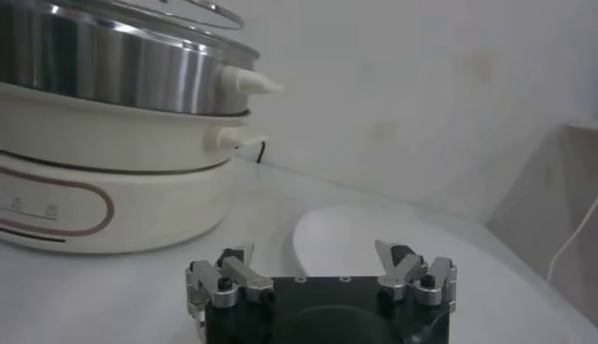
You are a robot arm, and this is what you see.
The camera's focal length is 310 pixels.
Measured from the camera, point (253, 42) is 26.4 inches away.
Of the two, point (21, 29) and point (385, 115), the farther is point (385, 115).
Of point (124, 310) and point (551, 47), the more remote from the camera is point (551, 47).
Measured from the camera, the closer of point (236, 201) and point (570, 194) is point (236, 201).
